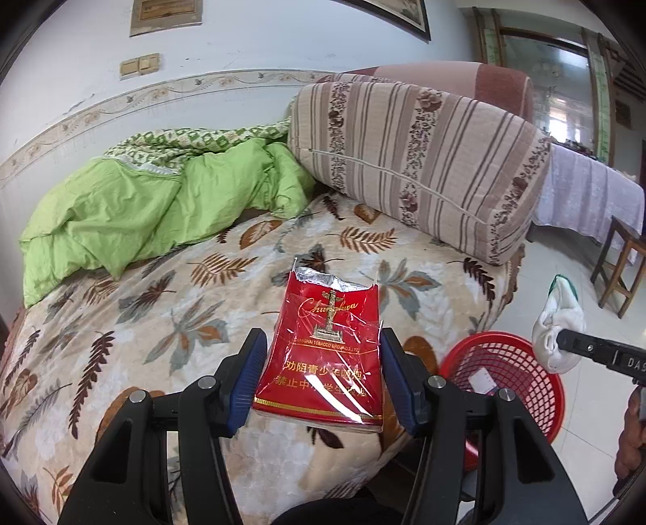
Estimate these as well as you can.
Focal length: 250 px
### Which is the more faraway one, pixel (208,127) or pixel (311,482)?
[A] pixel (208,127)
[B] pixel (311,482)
A

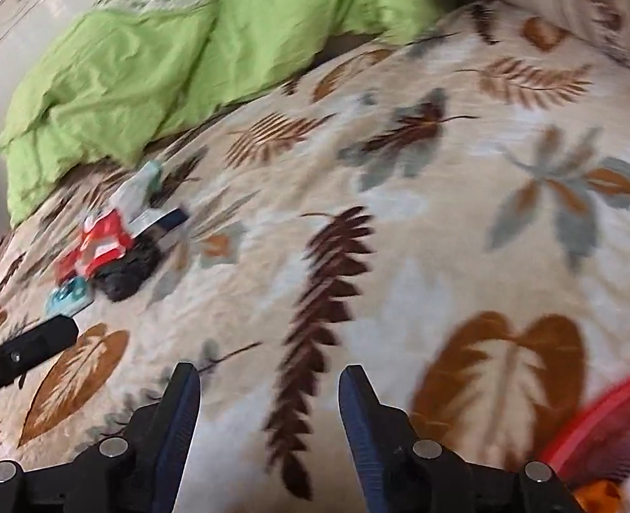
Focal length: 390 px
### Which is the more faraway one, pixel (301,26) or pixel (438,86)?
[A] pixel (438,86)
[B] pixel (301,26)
B

